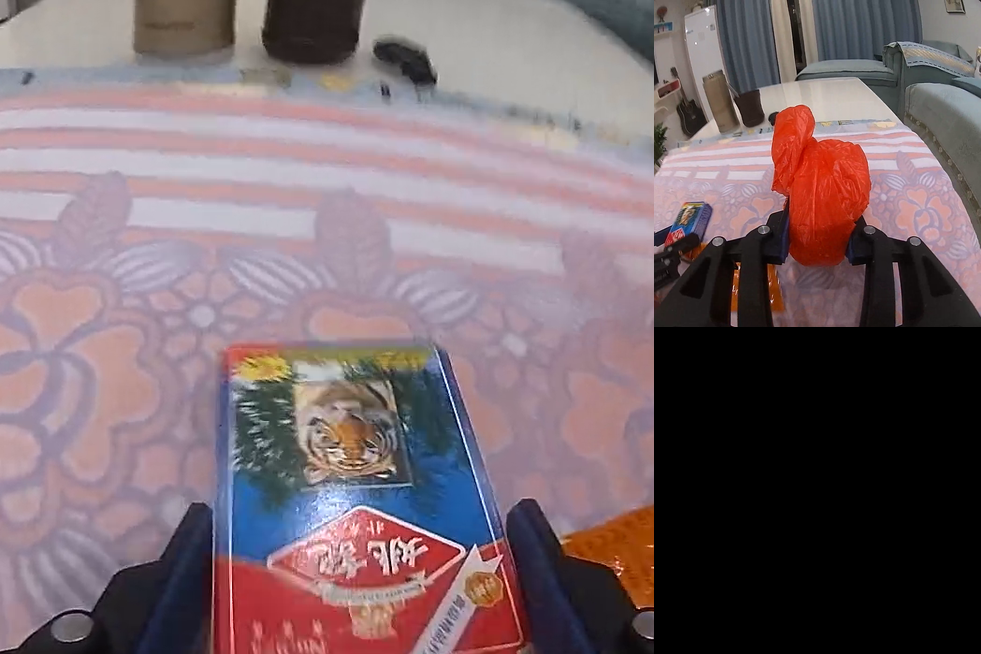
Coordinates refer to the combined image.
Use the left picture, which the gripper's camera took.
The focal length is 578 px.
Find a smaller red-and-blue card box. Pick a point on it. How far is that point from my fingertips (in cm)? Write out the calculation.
Where the fingertips would meet: pixel (366, 521), depth ≈ 13.1 cm
Smaller red-and-blue card box: pixel (358, 519), depth ≈ 11.3 cm
Forward = object depth − fingertip depth = 11.3 − 13.1 = -1.8 cm
Right of the fingertips ≈ -0.1 cm
Down from the fingertips ≈ -0.5 cm
Distance = √(forward² + right² + down²) = √((-1.8)² + (-0.1)² + (-0.5)²) = 1.9 cm
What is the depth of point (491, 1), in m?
0.617
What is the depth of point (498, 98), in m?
0.353
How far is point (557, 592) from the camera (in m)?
0.087
